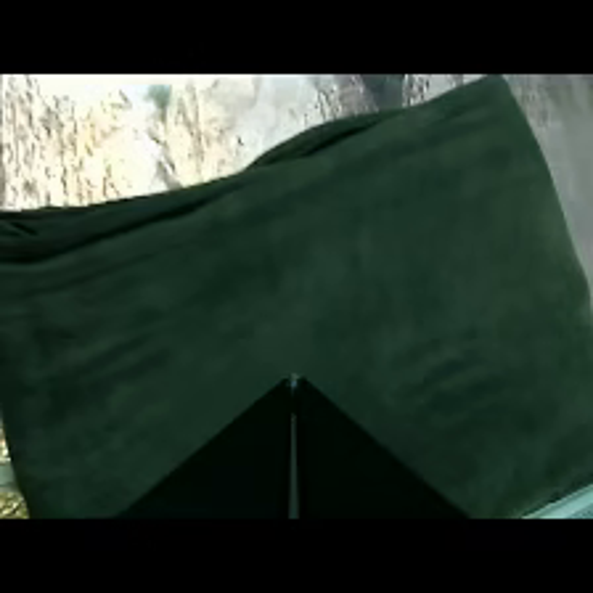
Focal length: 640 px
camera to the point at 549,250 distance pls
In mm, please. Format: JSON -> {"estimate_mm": 425}
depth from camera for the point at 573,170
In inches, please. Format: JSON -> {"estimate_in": 17.4}
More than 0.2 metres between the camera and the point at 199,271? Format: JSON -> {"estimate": true}
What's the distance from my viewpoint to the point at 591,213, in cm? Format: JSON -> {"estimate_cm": 44.7}
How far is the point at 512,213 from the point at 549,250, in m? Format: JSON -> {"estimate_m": 0.039}
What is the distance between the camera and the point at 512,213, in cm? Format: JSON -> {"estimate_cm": 41.3}
